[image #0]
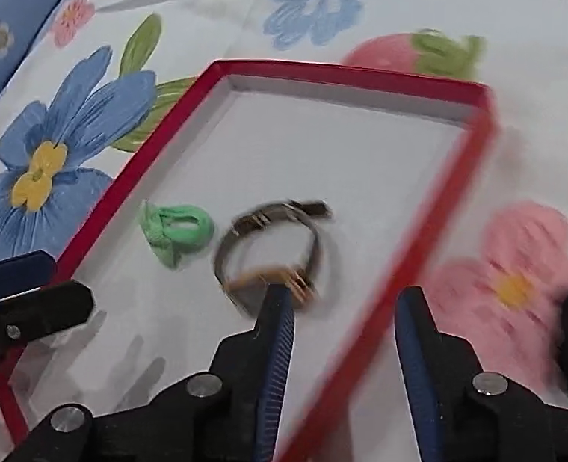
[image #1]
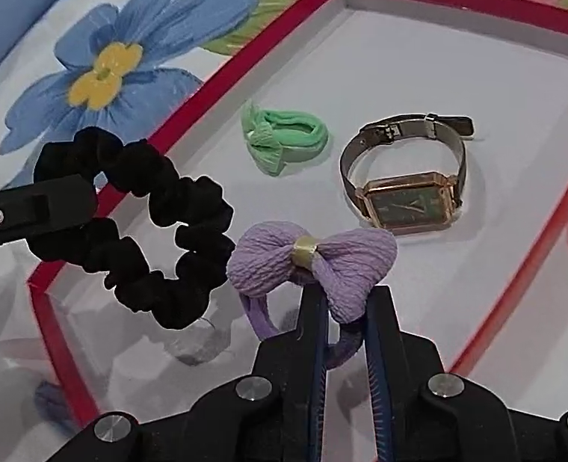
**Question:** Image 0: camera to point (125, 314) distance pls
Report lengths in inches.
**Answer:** approx. 10.4 in

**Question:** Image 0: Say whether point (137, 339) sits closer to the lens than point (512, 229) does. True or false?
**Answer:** false

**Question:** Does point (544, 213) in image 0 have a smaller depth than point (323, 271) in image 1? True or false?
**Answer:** false

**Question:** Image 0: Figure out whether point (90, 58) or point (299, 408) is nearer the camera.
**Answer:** point (299, 408)

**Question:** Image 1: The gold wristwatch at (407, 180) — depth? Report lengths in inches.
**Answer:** approx. 6.7 in

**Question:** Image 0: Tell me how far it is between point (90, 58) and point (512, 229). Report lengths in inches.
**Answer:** approx. 17.6 in

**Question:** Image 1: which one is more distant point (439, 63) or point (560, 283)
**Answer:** point (439, 63)

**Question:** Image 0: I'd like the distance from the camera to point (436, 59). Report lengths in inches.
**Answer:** approx. 8.9 in

